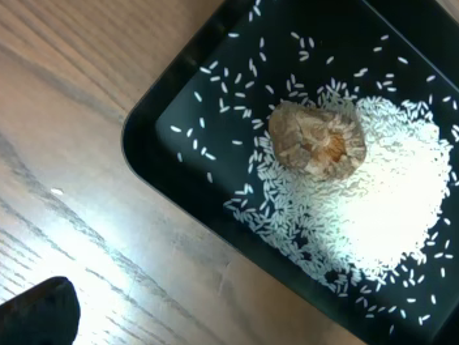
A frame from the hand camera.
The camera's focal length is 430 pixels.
<question>Horizontal alignment with the black tray located at (346, 7) requires moving which way, left or right?</question>
<answer>right</answer>
<question>Would a 100 mm advance of the TCP along its approach vector fall short of the black tray located at (346, 7)?</question>
<answer>Yes</answer>
<question>How far above or below the gripper's pointing line does the black tray located at (346, 7) sit in the in-hand camera in millimetres? Just the number. Count down as positive.</question>
<answer>-31</answer>
